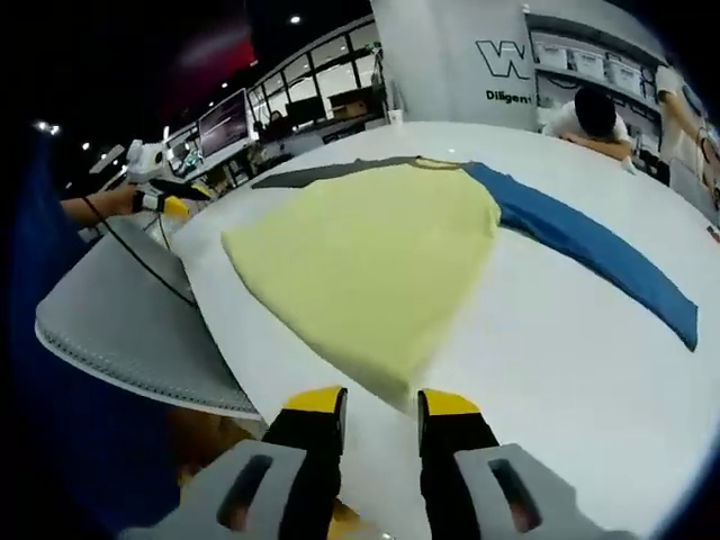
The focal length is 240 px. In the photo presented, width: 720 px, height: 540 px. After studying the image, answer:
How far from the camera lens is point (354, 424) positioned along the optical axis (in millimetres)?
133

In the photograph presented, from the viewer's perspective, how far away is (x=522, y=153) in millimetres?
464

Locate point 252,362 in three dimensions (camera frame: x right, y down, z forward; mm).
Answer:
(-117, 79, 200)

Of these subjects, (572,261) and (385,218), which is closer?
(572,261)

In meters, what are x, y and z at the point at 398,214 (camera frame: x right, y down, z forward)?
(0.038, -0.097, 0.334)

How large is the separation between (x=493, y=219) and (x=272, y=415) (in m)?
0.31

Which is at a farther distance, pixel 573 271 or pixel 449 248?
pixel 449 248

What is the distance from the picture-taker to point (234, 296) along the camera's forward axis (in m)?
0.31

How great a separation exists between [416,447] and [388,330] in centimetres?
9.4

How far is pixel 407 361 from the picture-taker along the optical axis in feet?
0.52

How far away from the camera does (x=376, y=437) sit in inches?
4.84

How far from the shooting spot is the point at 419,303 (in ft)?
0.65

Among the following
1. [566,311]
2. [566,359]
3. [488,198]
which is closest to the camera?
[566,359]

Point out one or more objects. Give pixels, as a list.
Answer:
- grey sleeve [321,171]
- blue sleeve [585,253]

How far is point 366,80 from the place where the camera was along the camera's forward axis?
2028mm

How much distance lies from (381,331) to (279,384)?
0.10 m

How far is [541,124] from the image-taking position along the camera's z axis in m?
0.69

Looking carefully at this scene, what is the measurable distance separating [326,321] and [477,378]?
0.14 metres
